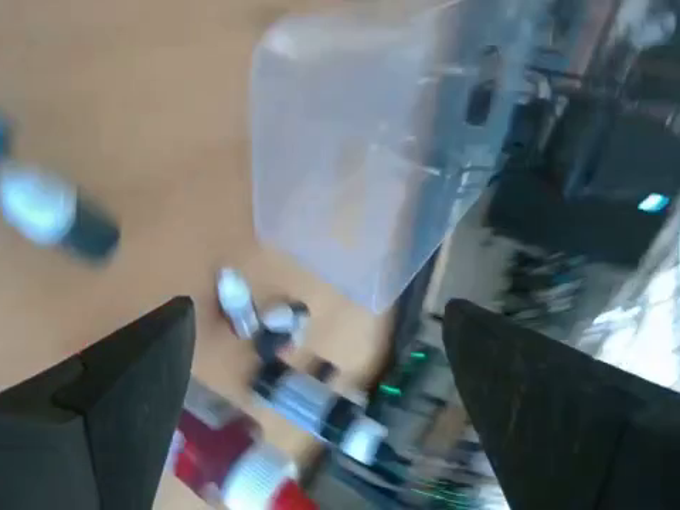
Distance the end effector must still advance to come level with the cap @ column 264, row 469 (mm)? Answer: Close to 30 mm.
Distance from the end of the fingers to the red-labelled food coloring bottle @ column 235, row 469, please. (Unit: mm) Answer: I'd put it at 83 mm.
image from the wrist: is it up or down to get on the cap @ column 264, row 469 Answer: The gripper should go down.
Determine whether the cap @ column 264, row 469 is positioned to the right of the gripper in the frame. Answer: No
